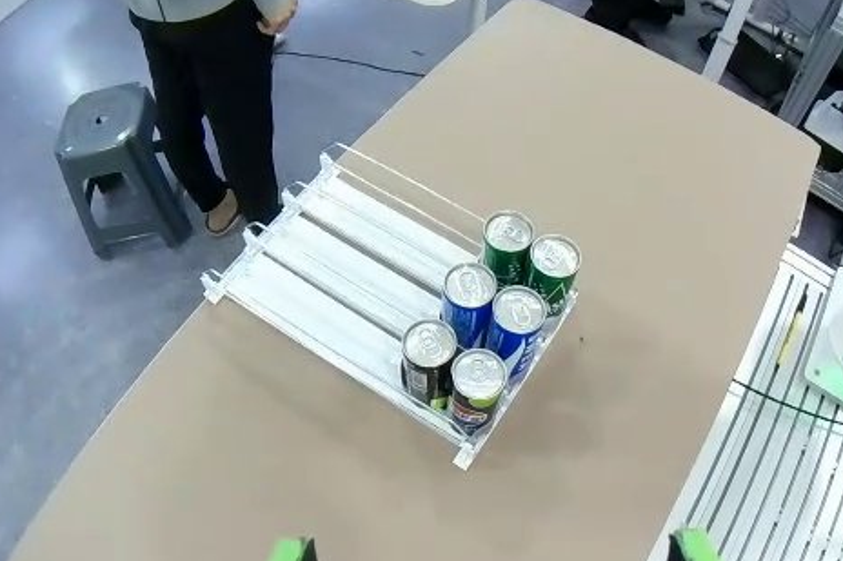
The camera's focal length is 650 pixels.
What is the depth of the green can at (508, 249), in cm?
65.0
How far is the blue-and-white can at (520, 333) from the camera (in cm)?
63.7
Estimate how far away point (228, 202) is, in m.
1.74
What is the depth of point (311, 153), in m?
1.97
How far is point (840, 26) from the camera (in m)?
1.47
